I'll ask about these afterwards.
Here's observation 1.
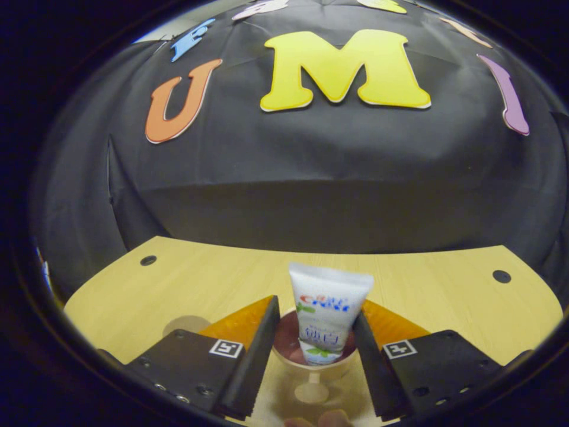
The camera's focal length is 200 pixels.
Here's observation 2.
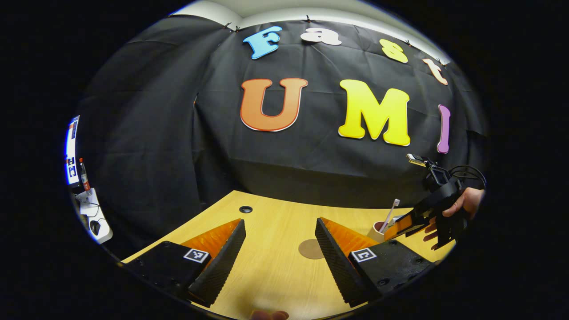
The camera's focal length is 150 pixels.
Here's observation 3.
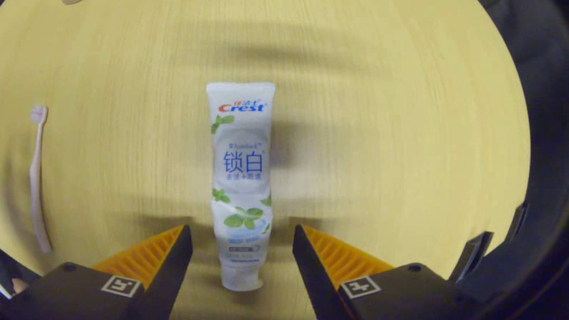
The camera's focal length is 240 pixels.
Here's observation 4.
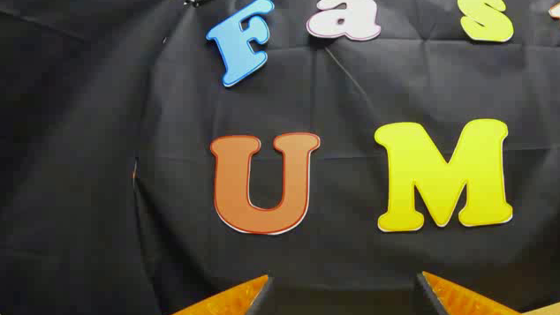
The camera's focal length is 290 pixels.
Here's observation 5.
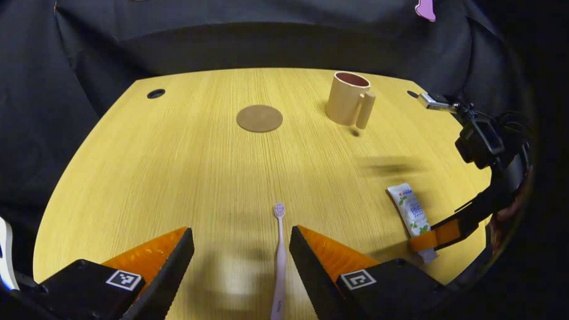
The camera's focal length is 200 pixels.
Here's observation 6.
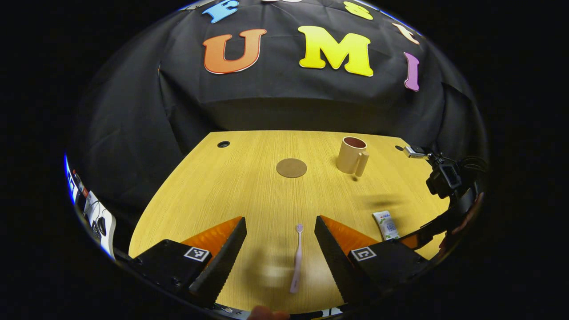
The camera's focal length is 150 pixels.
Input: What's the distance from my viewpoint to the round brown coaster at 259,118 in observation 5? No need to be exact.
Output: 40 cm.
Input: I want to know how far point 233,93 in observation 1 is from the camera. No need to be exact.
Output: 37 cm.
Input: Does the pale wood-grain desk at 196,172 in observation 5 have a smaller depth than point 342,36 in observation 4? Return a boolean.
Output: True
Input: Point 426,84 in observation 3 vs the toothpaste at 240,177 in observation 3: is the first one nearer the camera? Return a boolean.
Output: False
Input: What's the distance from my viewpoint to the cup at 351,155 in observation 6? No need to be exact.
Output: 38 cm.
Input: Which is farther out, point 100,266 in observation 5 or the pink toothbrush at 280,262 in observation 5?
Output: The pink toothbrush at 280,262 in observation 5.
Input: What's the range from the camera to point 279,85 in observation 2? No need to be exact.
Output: 58 cm.
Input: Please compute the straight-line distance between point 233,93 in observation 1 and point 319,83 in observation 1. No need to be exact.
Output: 21 cm.
